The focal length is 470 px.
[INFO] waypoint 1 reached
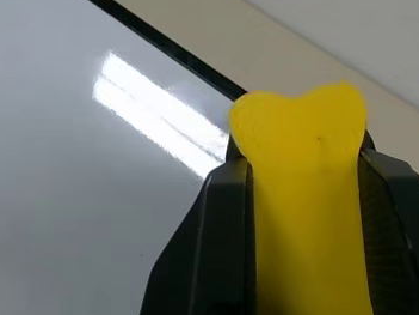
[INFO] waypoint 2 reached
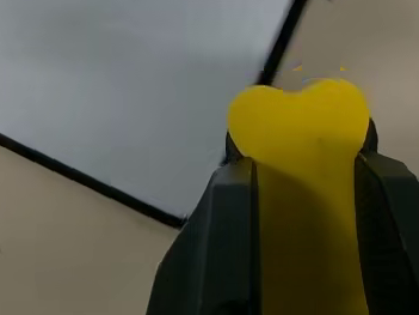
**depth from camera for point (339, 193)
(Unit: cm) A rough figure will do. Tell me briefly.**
9 cm, roughly.

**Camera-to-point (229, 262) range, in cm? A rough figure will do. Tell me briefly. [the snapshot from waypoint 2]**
Depth: 7 cm.

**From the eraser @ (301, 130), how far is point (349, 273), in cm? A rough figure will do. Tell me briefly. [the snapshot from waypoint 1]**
Roughly 3 cm in a straight line.

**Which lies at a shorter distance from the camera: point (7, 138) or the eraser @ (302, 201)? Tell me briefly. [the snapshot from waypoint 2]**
The eraser @ (302, 201) is closer to the camera.

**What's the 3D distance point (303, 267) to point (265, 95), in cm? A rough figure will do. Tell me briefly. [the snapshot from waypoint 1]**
Close to 4 cm.

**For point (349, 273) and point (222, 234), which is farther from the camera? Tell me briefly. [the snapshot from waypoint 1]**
I think point (349, 273).

